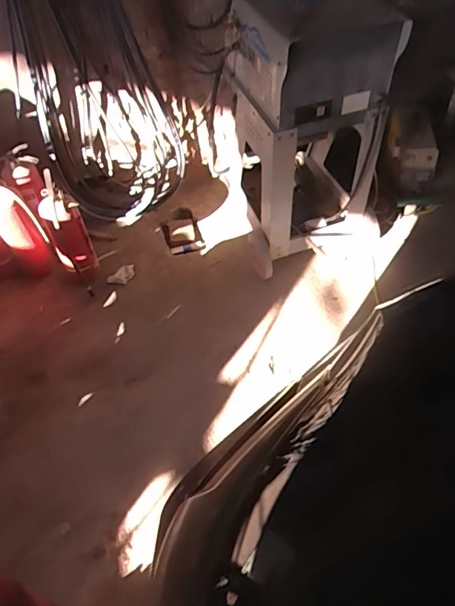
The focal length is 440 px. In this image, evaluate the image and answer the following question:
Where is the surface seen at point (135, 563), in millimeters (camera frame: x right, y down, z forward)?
(-247, 696, 1257)

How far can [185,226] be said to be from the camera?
2162mm

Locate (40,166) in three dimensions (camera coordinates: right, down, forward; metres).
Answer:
(-0.770, -0.564, 1.791)

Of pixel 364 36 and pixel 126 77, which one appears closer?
pixel 364 36

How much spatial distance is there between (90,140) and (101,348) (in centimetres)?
99.7

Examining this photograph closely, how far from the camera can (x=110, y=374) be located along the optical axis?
1.630 m

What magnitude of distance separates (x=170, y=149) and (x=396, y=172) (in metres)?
1.107

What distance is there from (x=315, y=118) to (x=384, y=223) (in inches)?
32.65

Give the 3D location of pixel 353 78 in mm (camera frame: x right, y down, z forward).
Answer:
(378, -675, 1280)

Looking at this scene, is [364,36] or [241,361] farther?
[241,361]

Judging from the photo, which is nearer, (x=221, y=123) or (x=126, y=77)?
(x=126, y=77)

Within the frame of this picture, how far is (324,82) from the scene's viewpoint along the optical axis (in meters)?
1.266

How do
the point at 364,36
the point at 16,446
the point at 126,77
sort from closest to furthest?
the point at 364,36 → the point at 16,446 → the point at 126,77

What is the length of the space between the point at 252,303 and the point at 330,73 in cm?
87.2

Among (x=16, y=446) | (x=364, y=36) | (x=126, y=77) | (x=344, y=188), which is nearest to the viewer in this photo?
(x=364, y=36)

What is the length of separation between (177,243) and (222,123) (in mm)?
676

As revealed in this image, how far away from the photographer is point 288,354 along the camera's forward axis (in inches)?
64.02

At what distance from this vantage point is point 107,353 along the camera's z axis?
169.6 cm

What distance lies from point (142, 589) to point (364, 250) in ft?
4.651

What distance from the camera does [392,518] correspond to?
877 millimetres

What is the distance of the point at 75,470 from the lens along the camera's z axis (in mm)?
1435

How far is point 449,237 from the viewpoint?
2152 millimetres

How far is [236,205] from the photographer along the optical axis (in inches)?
83.02
